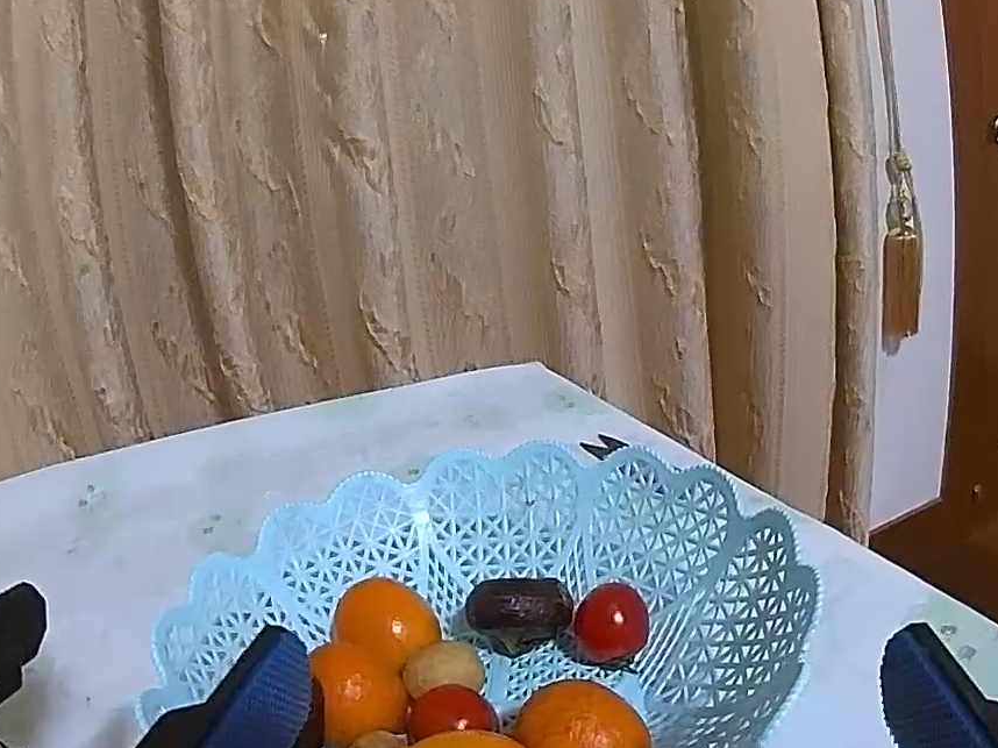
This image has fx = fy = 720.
the dark fruit z-depth: 249 mm
distance from camera to the blue basket: 270 mm
breadth of the dark fruit: 39 mm
direct distance the dark fruit located at (519, 603)–the blue basket located at (691, 533): 71 mm
